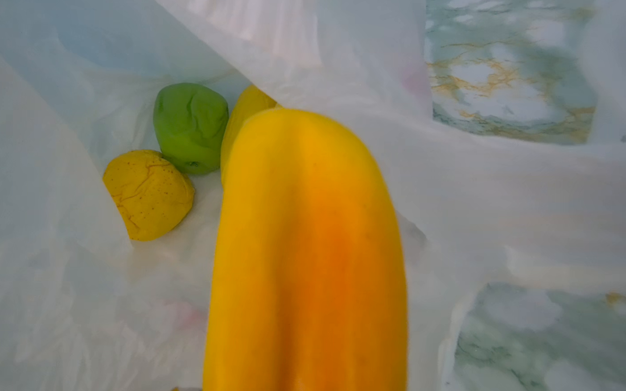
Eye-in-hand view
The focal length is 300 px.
deeper of point x=557, y=366 and the wrinkled yellow fruit near x=147, y=193: the wrinkled yellow fruit near x=147, y=193
viewer distance to the green fruit near x=191, y=125: 245 millimeters
deeper of point x=611, y=6 and point x=556, y=320: point x=611, y=6
point x=127, y=186 or point x=436, y=53 farther away: point x=436, y=53
point x=601, y=92 depth (from camera): 245 millimeters
straight-line distance point x=557, y=366 to point x=556, y=320: 24 millimeters
point x=220, y=118 camera range: 261 millimeters
straight-line distance the wrinkled yellow fruit near x=147, y=193 to the green fruit near x=191, y=125: 64 millimeters
